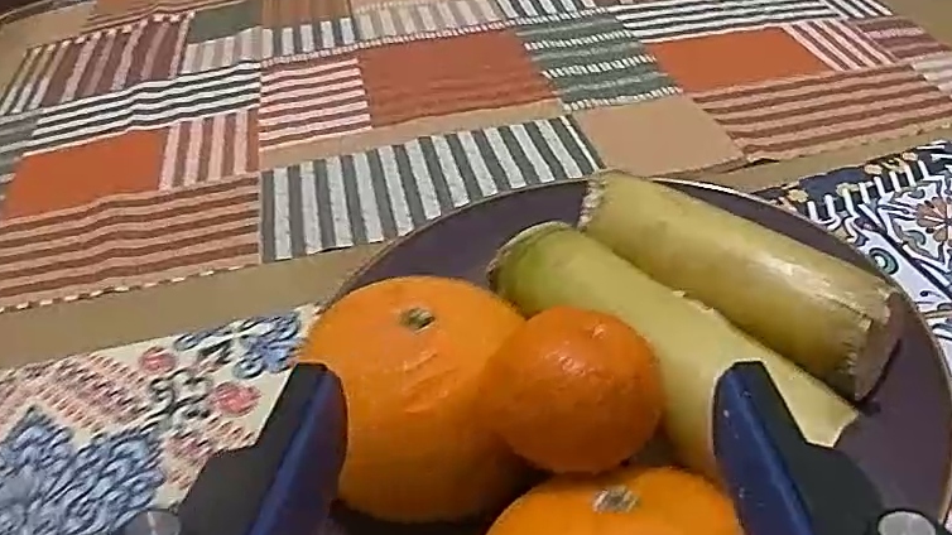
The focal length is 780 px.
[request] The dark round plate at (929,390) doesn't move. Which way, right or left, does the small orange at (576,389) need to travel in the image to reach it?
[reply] right
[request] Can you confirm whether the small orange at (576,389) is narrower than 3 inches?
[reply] yes
